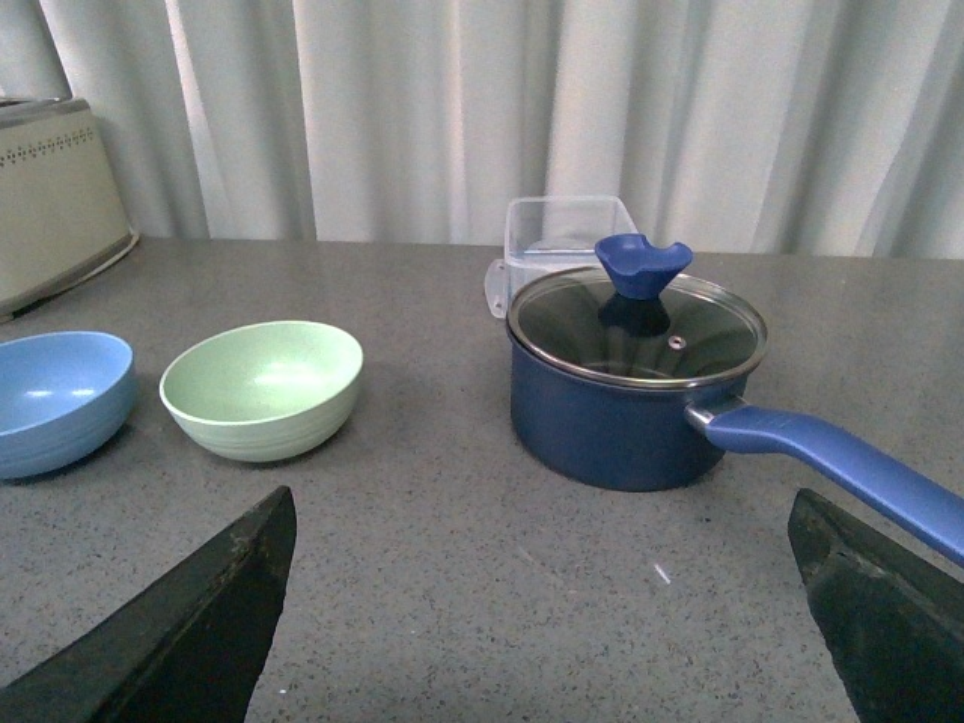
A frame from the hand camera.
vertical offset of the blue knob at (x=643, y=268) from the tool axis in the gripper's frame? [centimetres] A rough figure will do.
It's 6 cm down.
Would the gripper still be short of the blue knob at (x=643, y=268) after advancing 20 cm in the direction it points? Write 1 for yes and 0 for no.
1
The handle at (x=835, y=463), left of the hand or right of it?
For the handle at (x=835, y=463), it's right.
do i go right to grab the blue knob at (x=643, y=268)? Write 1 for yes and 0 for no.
1
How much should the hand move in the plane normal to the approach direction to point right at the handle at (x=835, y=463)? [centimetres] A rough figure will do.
The gripper should go 15 cm right and 10 cm down.
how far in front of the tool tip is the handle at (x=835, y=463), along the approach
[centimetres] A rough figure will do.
That'd be 13 cm.
